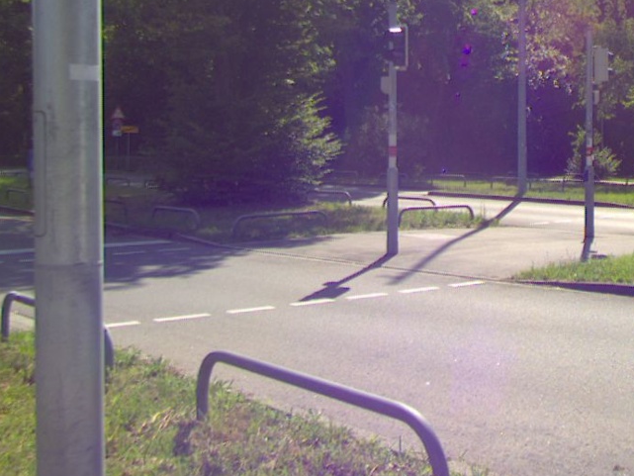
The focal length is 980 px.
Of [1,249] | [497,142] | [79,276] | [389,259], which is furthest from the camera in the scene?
[497,142]

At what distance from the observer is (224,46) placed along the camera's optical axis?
71.1 ft

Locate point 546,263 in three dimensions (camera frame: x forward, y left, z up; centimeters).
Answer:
(1164, -275, -30)

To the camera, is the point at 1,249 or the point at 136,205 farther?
the point at 136,205

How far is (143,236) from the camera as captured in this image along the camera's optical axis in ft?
58.6

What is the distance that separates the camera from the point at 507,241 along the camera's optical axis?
1487 cm

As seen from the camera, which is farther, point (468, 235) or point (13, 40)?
point (13, 40)

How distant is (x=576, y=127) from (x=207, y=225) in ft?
124

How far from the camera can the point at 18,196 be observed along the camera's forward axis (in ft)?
91.0

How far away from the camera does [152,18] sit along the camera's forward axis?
22016 mm

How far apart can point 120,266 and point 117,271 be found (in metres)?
0.60

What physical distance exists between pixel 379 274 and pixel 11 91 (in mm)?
76097

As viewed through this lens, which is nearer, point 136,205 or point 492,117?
point 136,205

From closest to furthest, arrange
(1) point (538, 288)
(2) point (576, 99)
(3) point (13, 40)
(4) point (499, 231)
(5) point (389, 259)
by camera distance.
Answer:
(1) point (538, 288) < (5) point (389, 259) < (4) point (499, 231) < (2) point (576, 99) < (3) point (13, 40)

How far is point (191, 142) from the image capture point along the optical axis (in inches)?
858

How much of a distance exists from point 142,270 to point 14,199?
14.7 m

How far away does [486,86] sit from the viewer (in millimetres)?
54726

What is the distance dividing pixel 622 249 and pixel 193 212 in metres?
9.74

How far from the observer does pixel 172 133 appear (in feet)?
71.1

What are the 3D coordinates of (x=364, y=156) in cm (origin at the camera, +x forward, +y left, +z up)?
(4370, -215, 345)

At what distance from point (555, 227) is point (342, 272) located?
7.62 metres

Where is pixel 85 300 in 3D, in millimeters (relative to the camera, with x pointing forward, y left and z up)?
(10288, 2262, -566)

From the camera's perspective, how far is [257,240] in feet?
52.9
